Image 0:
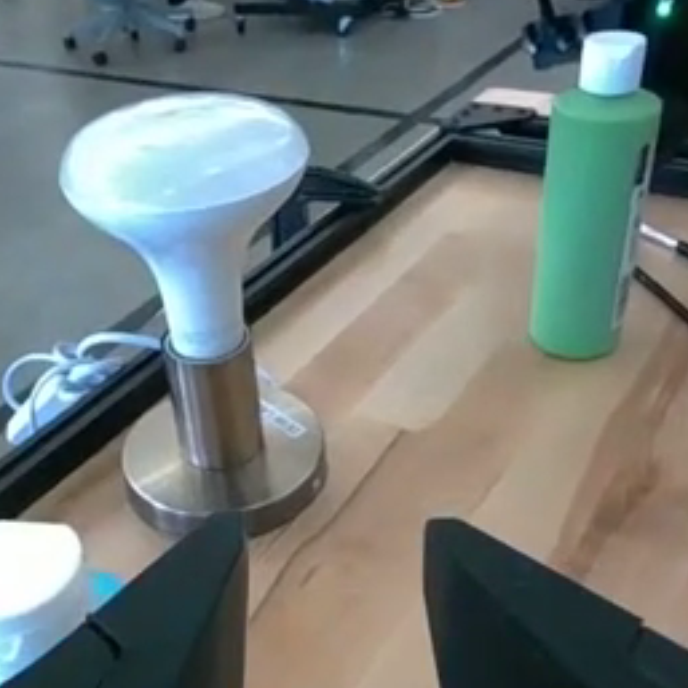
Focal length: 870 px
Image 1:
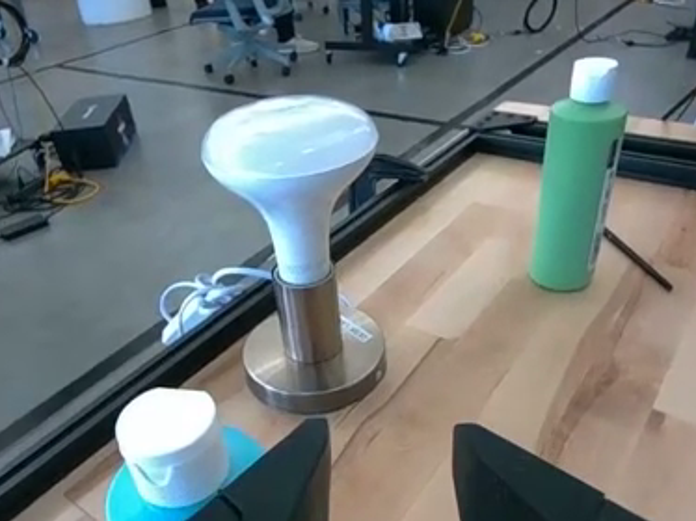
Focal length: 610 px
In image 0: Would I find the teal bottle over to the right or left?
Right.
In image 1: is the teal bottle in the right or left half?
Right.
